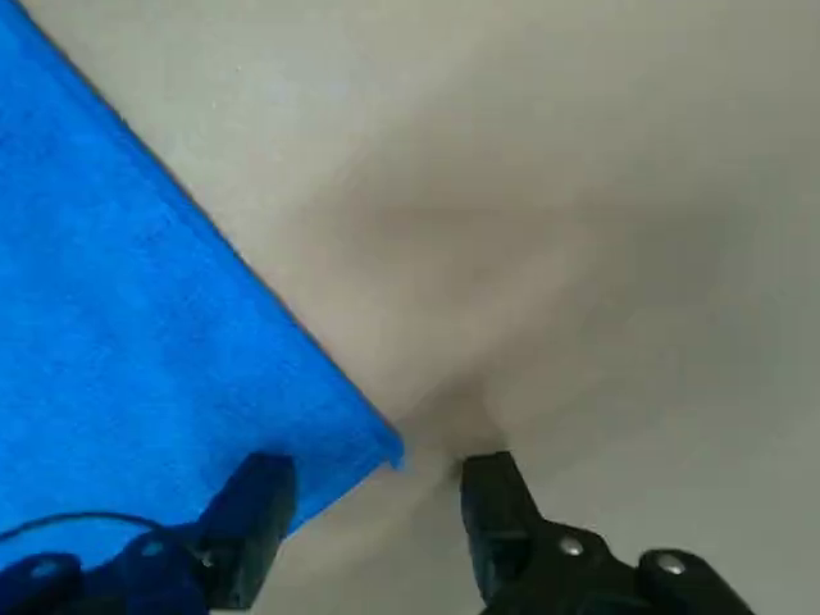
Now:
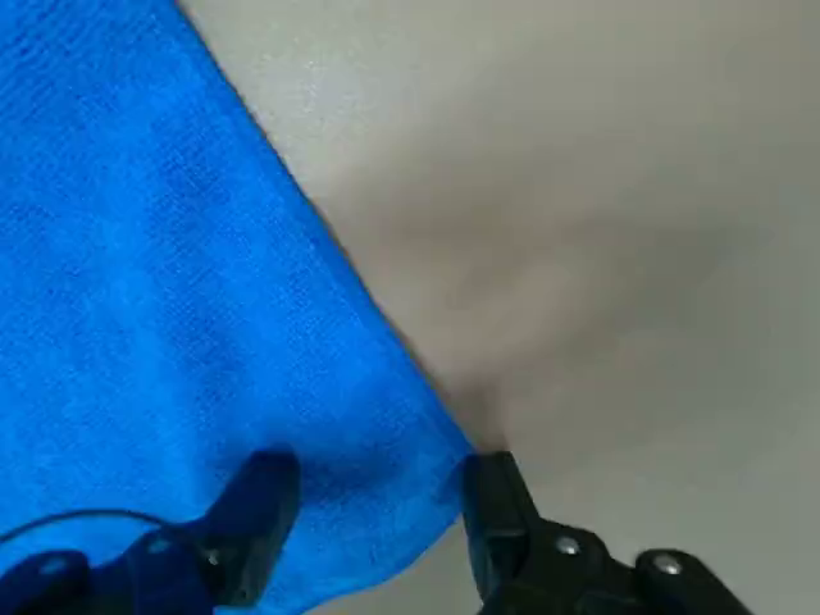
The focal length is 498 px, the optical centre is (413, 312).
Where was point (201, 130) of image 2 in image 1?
[28, 90]
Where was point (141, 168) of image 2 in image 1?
out of view
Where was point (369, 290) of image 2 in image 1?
[228, 249]
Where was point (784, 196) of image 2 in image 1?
[643, 121]
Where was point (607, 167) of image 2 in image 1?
[455, 102]
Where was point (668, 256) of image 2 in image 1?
[531, 193]
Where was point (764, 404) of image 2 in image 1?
[652, 343]
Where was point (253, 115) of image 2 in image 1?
[82, 72]
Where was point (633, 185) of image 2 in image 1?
[485, 119]
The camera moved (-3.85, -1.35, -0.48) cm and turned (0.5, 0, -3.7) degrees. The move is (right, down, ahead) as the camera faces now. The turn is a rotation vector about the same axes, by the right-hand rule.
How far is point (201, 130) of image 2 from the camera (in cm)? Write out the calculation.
Match in image 1: (28, 90)
Lens distortion: small
Without the rotation = (28, 90) rotated by (-0.5, 0, 3.7) degrees = (44, 71)
Shift in x = 44 − 201 = -157 px
Pixels from centre = 44 − 413 = -369 px
Depth = (focal length × move right − pixels from centre × move ahead) ÷ shift = (498 × (-3.85) − (-369) × (-0.48)) ÷ (-157) = (-1917.3 − 177.12) ÷ (-157) = -2094.42 ÷ (-157) = 13.3 cm
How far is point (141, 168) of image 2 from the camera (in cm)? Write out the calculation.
Match in image 1: out of view, so can't triangulate
Estimated depth ≈ 13.5 cm
